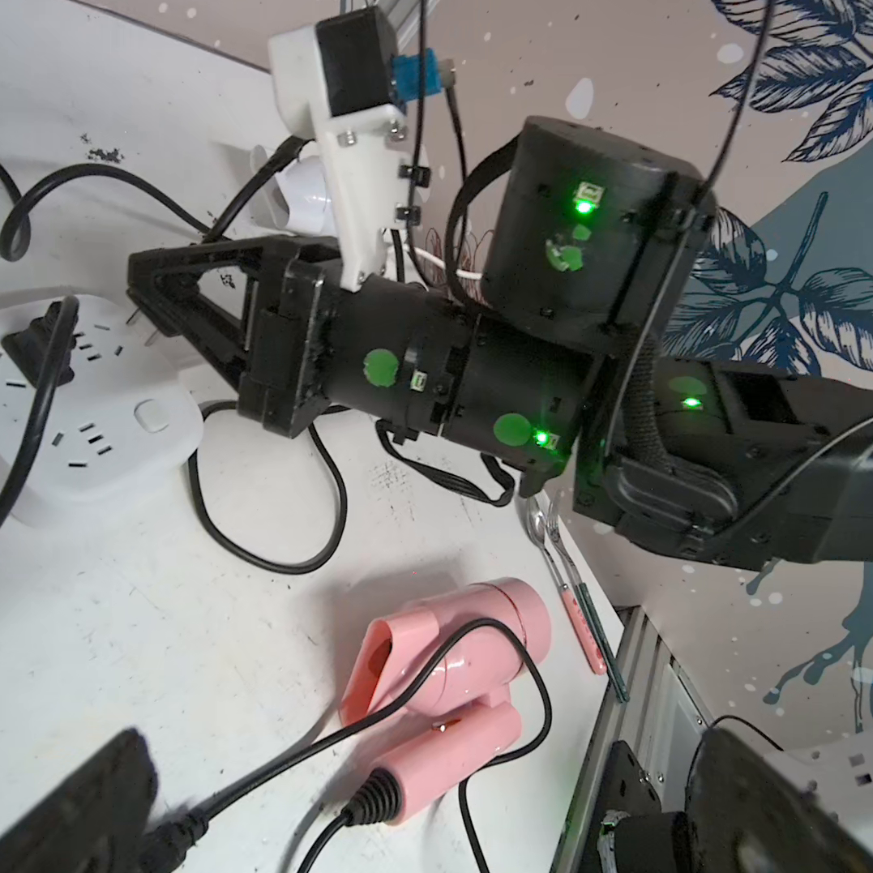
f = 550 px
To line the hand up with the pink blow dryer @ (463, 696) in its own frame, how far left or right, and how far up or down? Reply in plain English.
The sideways and vertical offset from the gripper's axis to the pink blow dryer @ (463, 696) is 27 mm to the right and 194 mm down.
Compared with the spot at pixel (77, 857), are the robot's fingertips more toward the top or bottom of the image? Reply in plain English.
The robot's fingertips are nearer the top of the image than the spot at pixel (77, 857).
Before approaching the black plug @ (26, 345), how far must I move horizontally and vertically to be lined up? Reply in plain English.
Move 174 mm to the left and 16 mm up.
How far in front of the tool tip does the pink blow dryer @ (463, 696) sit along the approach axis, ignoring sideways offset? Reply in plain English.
About 173 mm, forward only.
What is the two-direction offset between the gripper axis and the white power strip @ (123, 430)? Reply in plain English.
The sideways and vertical offset from the gripper's axis to the white power strip @ (123, 430) is 145 mm to the left and 27 mm down.
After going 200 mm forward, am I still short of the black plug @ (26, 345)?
No
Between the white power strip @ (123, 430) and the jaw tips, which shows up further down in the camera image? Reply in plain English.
In the camera image, the jaw tips appear further down.
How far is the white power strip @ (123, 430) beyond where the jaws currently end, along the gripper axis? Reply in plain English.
It's 180 mm.
